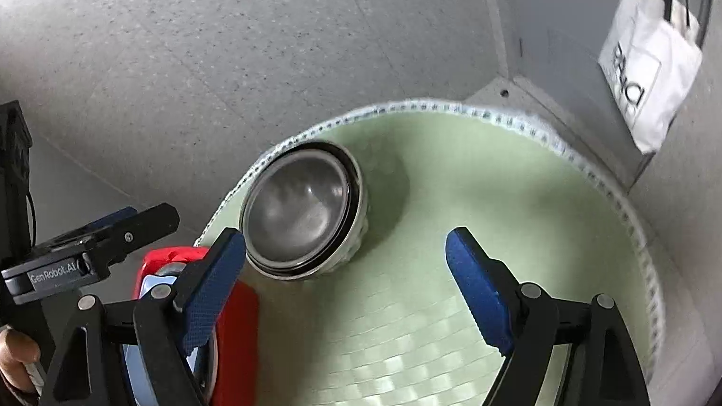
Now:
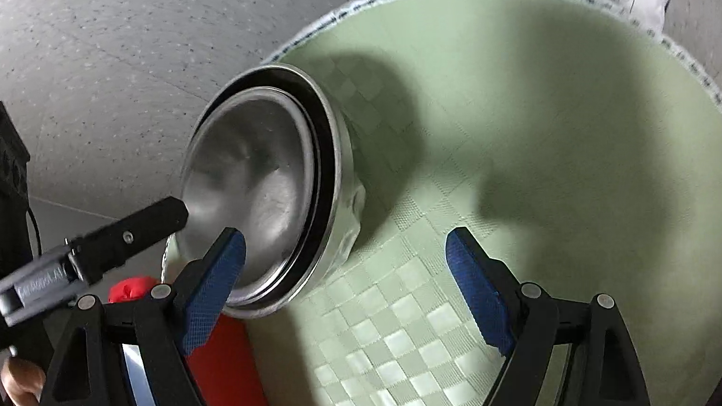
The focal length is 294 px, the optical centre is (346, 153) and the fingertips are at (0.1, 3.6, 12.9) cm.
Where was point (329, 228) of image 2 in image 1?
[344, 240]
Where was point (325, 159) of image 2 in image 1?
[352, 203]
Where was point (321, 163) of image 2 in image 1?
[350, 204]
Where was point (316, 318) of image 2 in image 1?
[321, 305]
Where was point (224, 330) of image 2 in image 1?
[239, 301]
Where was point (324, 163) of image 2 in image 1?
[351, 204]
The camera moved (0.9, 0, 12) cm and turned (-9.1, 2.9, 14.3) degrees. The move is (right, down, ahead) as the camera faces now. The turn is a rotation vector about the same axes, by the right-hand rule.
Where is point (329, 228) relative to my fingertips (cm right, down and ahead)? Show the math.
Same point in image 1: (344, 240)
Lens distortion: small
Without the rotation = (344, 240) rotated by (9.1, -2.9, -14.3) degrees = (345, 191)
Shift in y = 191 - 228 = -37 px
Pixels from centre = 191 - 153 = 38 px
Depth = (focal length * move down - pixels from centre * move ahead) / shift = (294 * 0 - 38 * 12) / (-37) = (0 - 456) / (-37) = -456 / (-37) = 12.3 cm
Right of the camera = (x - centre x) * depth / focal length = (329 - 346) * 12.3 / 294 = -0.7 cm
Down from the camera = (y - centre y) * depth / focal length = (228 - 153) * 12.3 / 294 = 3.1 cm
From the fingertips = (right, down, depth) - fingertips = (-0.7, 3.1, 12.3) - (0.1, 3.6, 12.9) = (-0.8, -0.5, -0.6) cm
Is that point where the fingertips would close? yes
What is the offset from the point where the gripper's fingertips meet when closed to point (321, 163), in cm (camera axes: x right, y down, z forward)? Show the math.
Same point in image 1: (350, 204)
Lens distortion: small
Without the rotation = (350, 204) rotated by (9.1, -2.9, -14.3) degrees = (342, 157)
Shift in x = 342 - 321 = 21 px
Pixels from centre = 342 - 346 = -4 px
Depth = (focal length * move right - pixels from centre * move ahead) / shift = (294 * 0.9 - (-4) * 12) / 21 = (264.6 - (-48)) / 21 = 312.6 / 21 = 14.9 cm
Right of the camera = (x - centre x) * depth / focal length = (321 - 346) * 14.9 / 294 = -1.3 cm
Down from the camera = (y - centre y) * depth / focal length = (163 - 153) * 14.9 / 294 = 0.5 cm
From the fingertips = (right, down, depth) - fingertips = (-1.3, 0.5, 14.9) - (0.1, 3.6, 12.9) = (-1.4, -3.1, 2.0) cm
Is that point where the fingertips would close? no
